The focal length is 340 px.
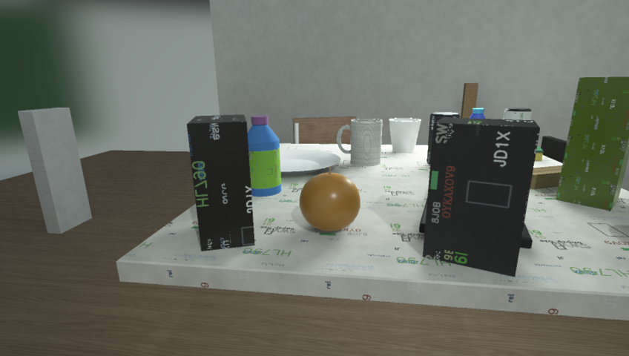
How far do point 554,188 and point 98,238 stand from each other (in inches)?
108.39

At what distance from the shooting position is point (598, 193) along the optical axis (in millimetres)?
528

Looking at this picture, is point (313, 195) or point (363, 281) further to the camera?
point (313, 195)

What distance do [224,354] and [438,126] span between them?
54.97 inches

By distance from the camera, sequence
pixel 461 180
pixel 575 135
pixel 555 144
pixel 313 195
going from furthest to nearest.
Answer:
1. pixel 555 144
2. pixel 575 135
3. pixel 313 195
4. pixel 461 180

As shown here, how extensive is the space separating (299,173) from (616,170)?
0.537m

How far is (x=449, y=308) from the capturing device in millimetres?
1659

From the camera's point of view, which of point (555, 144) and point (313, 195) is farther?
point (555, 144)

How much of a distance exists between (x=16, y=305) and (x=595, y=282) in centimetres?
233.3

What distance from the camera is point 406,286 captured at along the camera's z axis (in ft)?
1.153

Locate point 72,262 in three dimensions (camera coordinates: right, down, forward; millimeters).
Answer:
(-1526, 530, 2134)

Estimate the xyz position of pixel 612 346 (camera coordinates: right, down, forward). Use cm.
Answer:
(123.8, 70.1, 140.8)

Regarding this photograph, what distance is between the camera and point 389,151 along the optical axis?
0.981 metres

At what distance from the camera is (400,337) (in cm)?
147.6

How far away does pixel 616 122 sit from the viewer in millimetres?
497

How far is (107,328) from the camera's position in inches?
60.94

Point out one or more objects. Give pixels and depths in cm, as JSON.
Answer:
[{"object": "cup", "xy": [403, 134], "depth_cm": 93.5}, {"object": "box", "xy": [222, 181], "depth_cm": 39.6}]

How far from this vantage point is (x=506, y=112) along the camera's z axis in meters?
0.763
